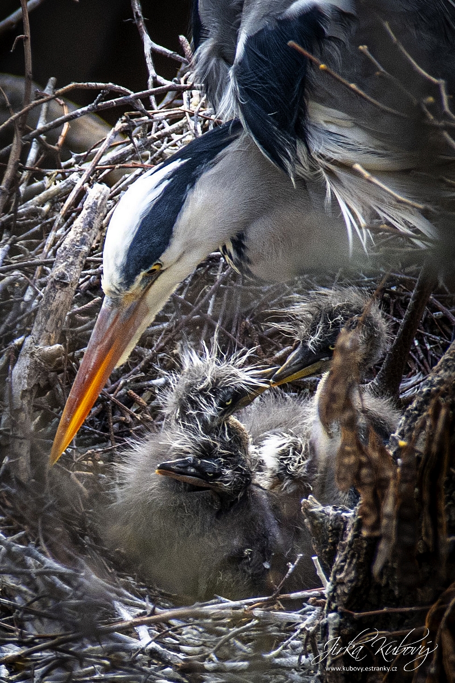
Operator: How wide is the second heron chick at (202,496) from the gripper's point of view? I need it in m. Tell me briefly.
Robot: About 0.111m across.
